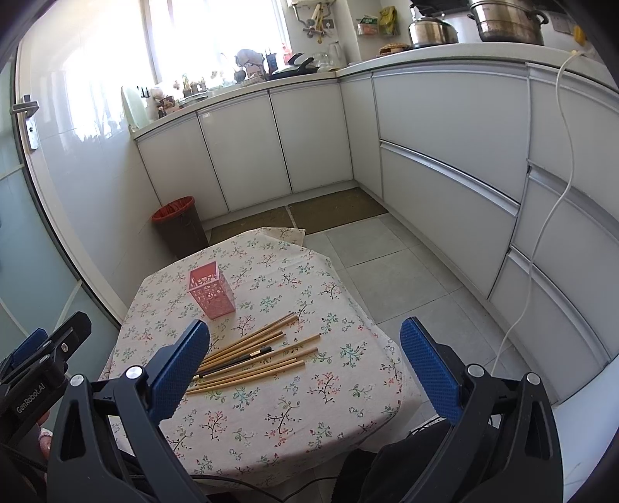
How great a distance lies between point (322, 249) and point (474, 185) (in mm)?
707

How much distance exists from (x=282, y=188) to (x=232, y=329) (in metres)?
1.091

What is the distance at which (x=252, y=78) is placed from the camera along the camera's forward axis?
1311 mm

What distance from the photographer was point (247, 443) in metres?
0.279

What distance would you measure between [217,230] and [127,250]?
648mm

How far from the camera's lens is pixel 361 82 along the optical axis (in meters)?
0.871

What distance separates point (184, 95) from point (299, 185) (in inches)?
47.14

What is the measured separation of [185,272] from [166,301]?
0.120 meters

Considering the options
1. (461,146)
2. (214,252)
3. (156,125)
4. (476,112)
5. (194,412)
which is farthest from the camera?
(156,125)

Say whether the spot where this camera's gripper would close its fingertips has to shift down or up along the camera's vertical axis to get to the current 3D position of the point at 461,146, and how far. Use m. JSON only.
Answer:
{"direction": "up", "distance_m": 0.340}

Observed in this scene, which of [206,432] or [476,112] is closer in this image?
[206,432]

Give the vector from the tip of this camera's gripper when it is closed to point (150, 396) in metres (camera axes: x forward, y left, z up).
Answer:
(-0.071, 0.054, -0.012)

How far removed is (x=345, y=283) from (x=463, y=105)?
72.8cm

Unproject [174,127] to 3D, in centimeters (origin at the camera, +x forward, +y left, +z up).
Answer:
(102.1, 71.8, 70.6)

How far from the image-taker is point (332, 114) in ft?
3.904

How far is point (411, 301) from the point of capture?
0.755 meters

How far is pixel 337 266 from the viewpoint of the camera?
975mm

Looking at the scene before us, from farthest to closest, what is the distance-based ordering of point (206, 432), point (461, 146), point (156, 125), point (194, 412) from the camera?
point (156, 125), point (461, 146), point (194, 412), point (206, 432)

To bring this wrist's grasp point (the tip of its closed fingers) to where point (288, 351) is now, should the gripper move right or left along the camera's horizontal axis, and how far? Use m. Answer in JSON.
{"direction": "left", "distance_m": 0.033}

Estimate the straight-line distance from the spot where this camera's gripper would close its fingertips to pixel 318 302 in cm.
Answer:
37.1

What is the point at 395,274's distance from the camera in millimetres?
869

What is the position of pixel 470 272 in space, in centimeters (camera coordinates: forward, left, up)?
(64.1, -53.6, -5.4)

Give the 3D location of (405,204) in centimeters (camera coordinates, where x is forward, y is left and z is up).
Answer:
(95.0, -43.1, 22.4)

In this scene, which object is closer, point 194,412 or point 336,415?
point 336,415

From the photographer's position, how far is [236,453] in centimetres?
26.6

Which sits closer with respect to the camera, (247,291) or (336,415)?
(336,415)

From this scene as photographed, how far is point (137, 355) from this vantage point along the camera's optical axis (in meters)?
0.441
